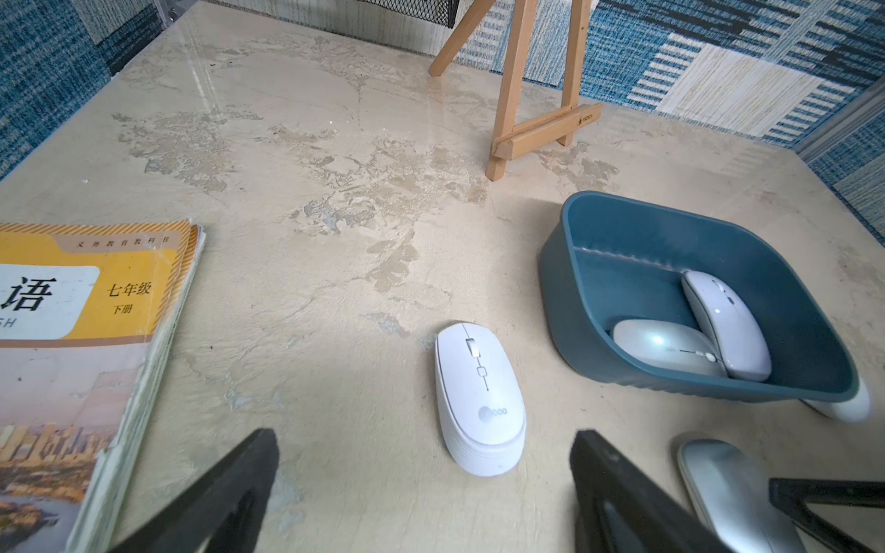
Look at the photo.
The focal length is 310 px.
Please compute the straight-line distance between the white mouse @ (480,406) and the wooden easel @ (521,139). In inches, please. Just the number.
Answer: 9.8
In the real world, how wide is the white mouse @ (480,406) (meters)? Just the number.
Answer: 0.057
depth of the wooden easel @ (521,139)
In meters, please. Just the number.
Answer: 0.320
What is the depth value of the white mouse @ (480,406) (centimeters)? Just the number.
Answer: 20.0
